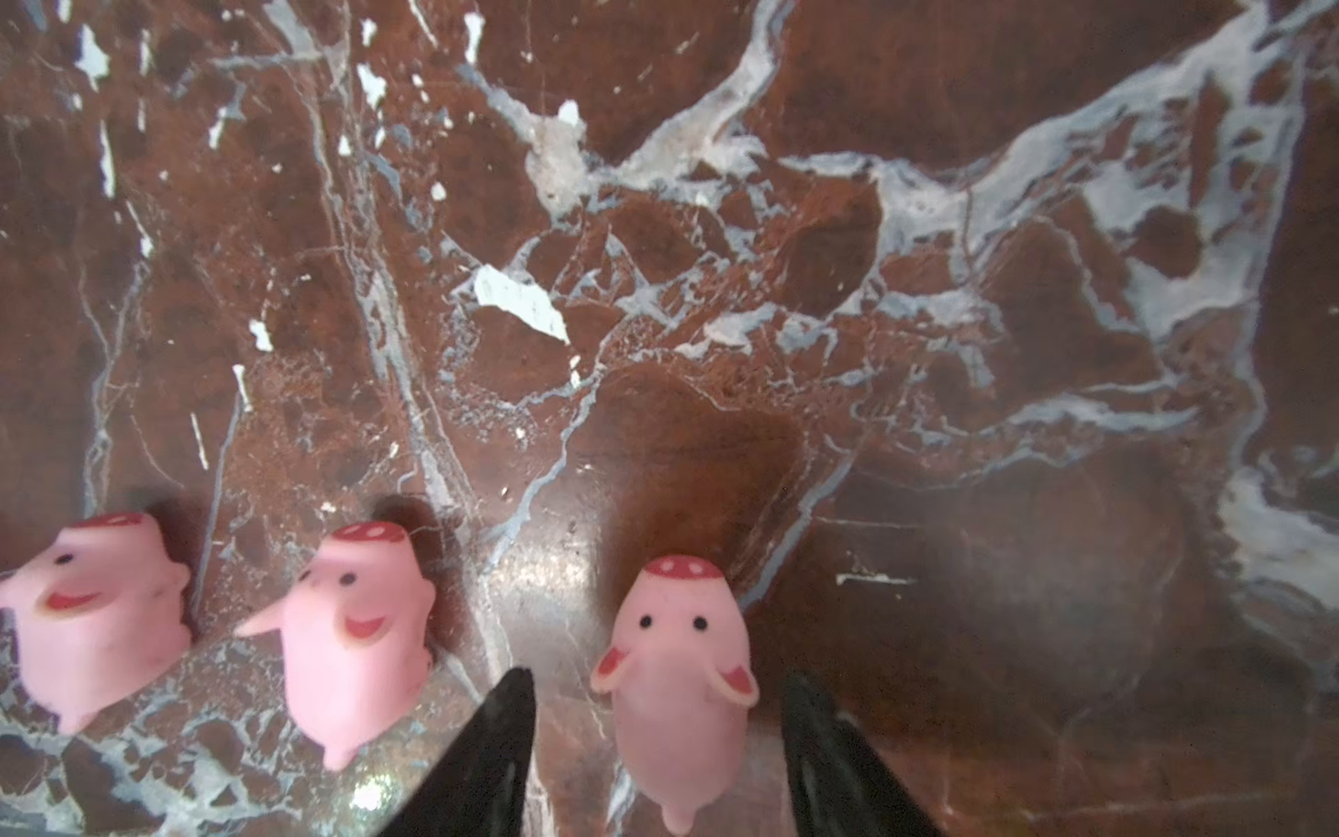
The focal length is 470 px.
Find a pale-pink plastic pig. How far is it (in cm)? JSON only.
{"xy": [95, 597], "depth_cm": 11.8}
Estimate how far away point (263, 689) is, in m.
0.141
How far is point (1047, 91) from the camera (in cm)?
9.7
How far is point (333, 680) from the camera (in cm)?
10.5
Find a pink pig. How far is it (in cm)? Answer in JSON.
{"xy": [676, 675], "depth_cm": 9.4}
